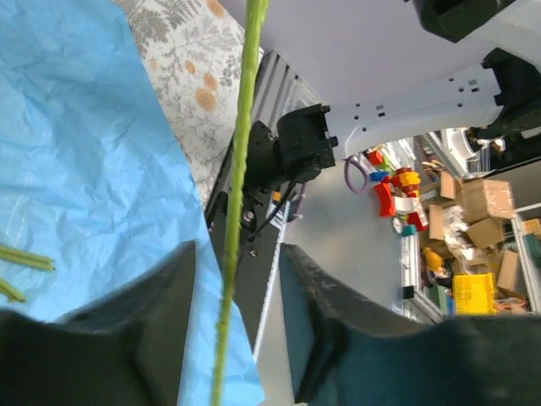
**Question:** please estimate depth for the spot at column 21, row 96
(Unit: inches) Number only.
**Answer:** 13.3

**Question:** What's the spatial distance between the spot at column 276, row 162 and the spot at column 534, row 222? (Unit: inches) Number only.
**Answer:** 148.3

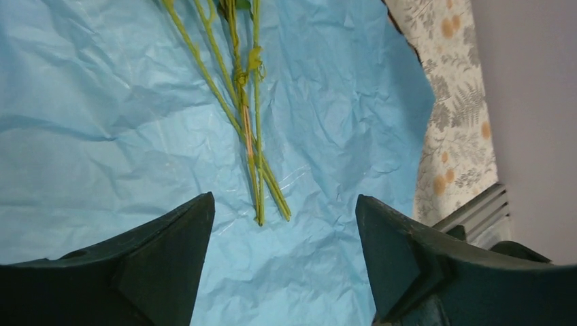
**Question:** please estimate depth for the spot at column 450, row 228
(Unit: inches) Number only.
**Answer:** 21.6

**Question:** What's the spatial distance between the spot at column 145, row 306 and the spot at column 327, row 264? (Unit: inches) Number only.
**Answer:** 12.3

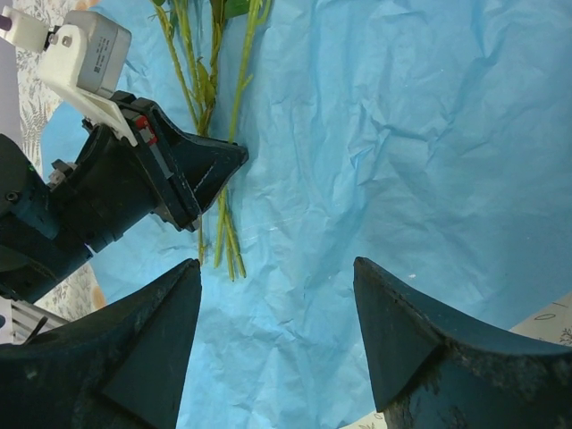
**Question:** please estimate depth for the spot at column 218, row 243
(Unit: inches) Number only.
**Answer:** 15.3

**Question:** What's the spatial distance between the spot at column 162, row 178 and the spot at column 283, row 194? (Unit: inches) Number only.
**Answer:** 4.3

